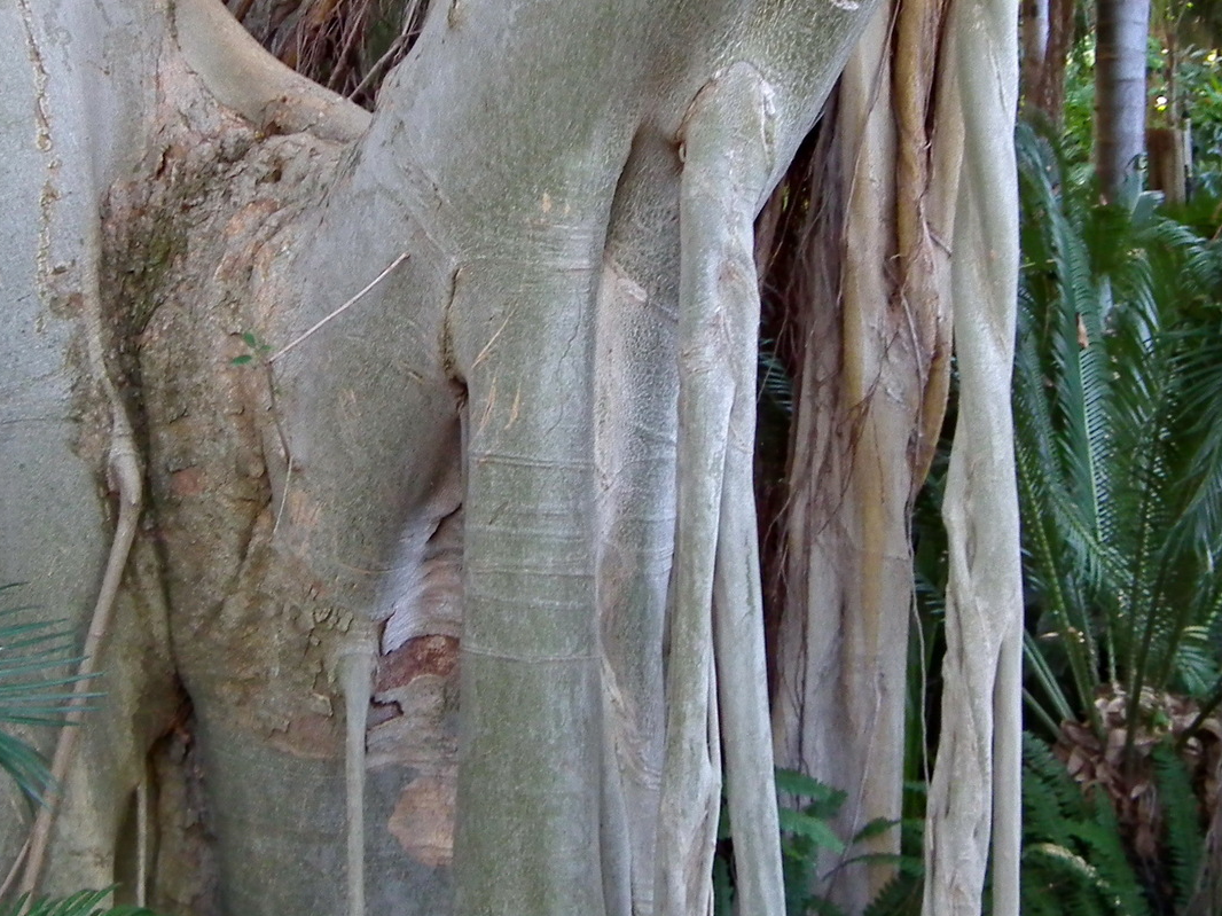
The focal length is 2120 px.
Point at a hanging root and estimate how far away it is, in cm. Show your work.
Location: (91, 637)
Opposite edges: (30, 897), (101, 351)
Span in pixels = sqrt((101 - 30)^2 + (897 - 351)^2) = 551 px
Real span: about 77.0 cm
Distance from the camera = focal length * real span / span in pixels = 2120 * 77.0 / 551 = 296.3 cm
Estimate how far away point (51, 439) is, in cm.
296.9
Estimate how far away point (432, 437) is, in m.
2.907
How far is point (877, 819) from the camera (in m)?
4.097
